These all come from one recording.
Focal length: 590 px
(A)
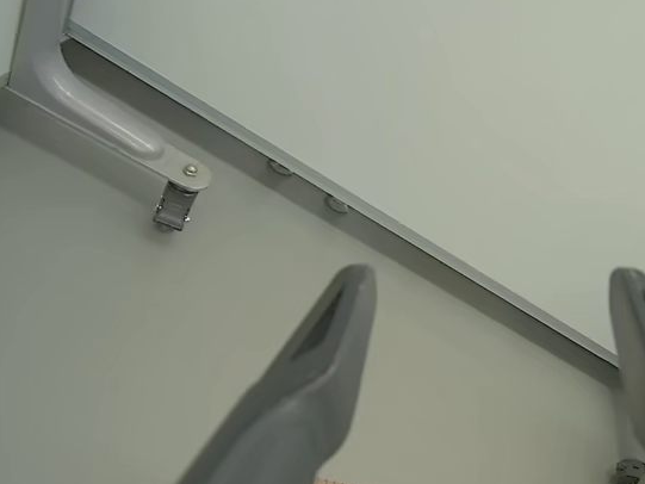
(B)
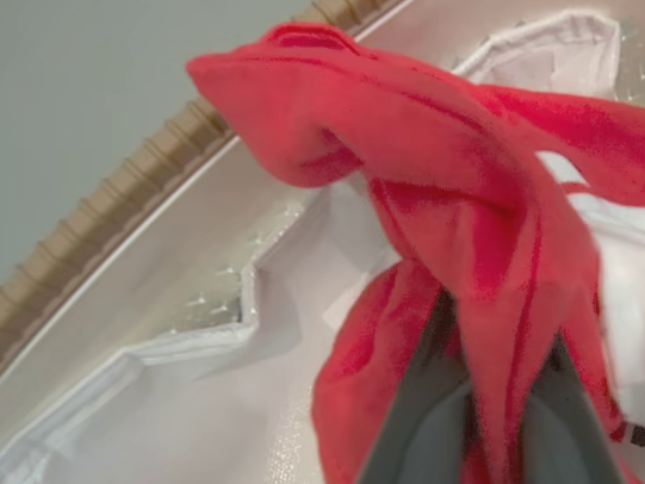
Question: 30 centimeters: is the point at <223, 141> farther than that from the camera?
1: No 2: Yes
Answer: 1

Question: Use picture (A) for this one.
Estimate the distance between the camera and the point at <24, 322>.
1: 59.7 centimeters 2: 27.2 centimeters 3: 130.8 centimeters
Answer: 1

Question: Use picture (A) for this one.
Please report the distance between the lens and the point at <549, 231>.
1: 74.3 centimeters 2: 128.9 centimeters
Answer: 1

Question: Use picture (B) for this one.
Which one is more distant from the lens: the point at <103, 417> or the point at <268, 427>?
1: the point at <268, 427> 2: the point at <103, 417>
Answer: 1

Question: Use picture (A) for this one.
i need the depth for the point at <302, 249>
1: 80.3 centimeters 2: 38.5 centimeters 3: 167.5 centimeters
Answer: 1

